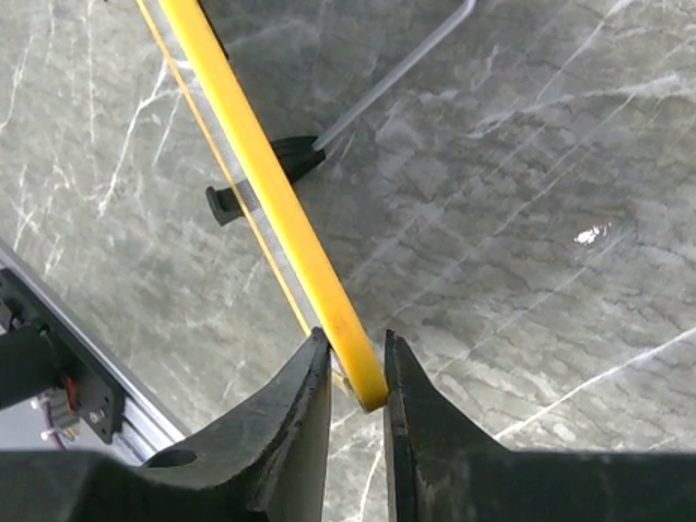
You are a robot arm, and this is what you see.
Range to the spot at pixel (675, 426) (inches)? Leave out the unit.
8.6
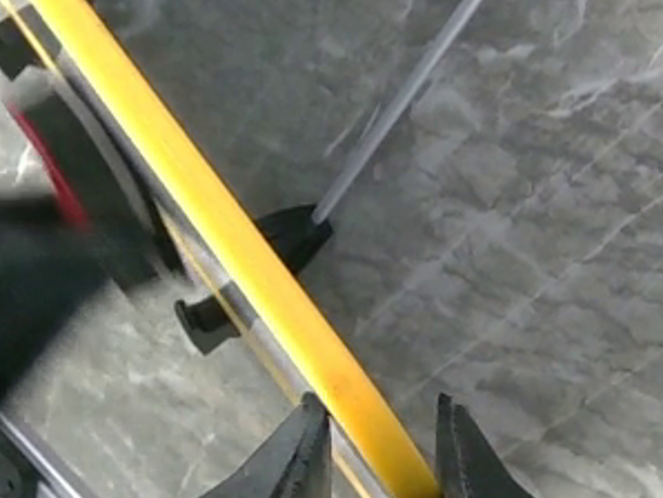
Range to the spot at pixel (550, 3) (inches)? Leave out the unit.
9.3
